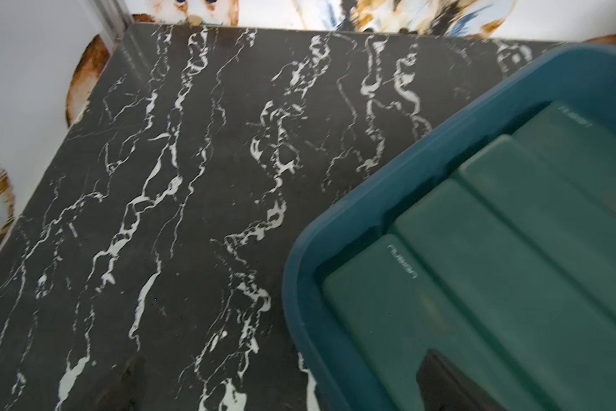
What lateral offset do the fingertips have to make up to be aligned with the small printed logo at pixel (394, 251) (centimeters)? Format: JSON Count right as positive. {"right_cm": 7.8}
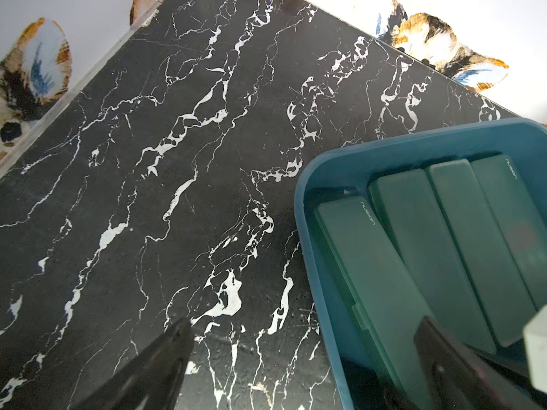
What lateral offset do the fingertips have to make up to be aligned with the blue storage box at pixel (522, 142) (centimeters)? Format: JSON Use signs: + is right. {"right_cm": 26.4}
